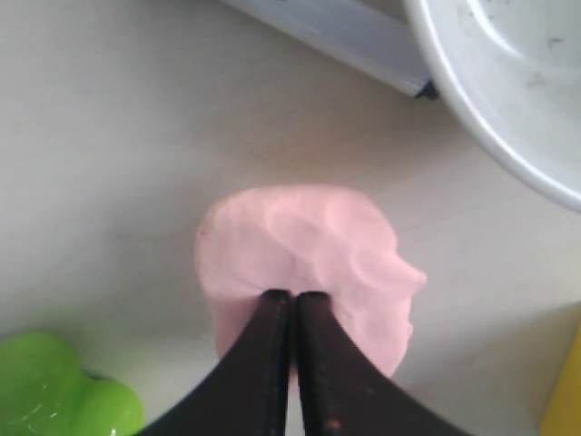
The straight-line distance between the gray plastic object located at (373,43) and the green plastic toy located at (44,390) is 14.3 cm.
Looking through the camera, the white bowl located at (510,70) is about 12.1 cm away.
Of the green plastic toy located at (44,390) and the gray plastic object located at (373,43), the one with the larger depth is the green plastic toy.
